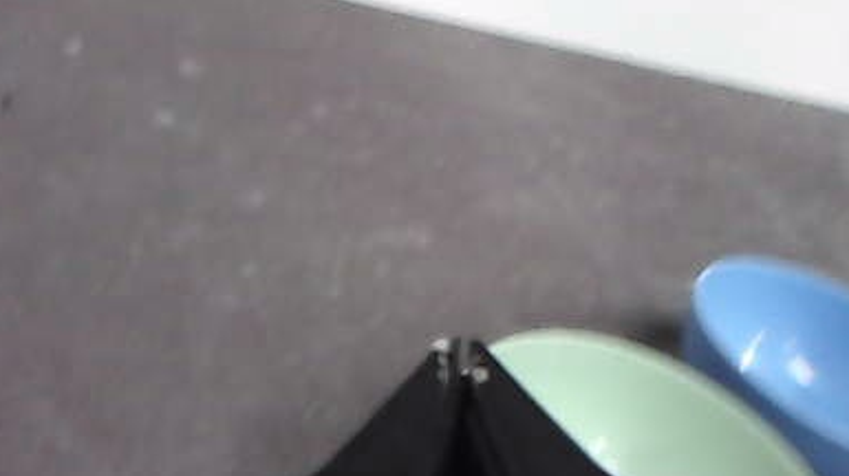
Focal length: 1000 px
**Question:** Determine if the end effector, advanced 58cm along its pointing direction, would still be short of the blue bowl @ 843,382. (yes/no)
**Answer:** No.

**Question:** Along the approach direction, how far is the green bowl @ 686,448 past the fingertips? Reply in plain English.
**Answer:** The forward offset of the green bowl @ 686,448 from the gripper's fingertips along the gripper's axis is 20.5cm.

**Question:** Tell me how to nudge the arm so it's aiming right at the blue bowl @ 843,382. Reply in plain English.
**Answer:** In the wrist camera view, aligning the jaws with the blue bowl @ 843,382 takes a move of 19.0cm to the right and 19.9cm down.

**Question:** How far across, left or right, is the green bowl @ 686,448 from the jaws? Reply in plain English.
**Answer:** Centering the tool tip on the green bowl @ 686,448 calls for a sideways translation of 8.6cm to the right.

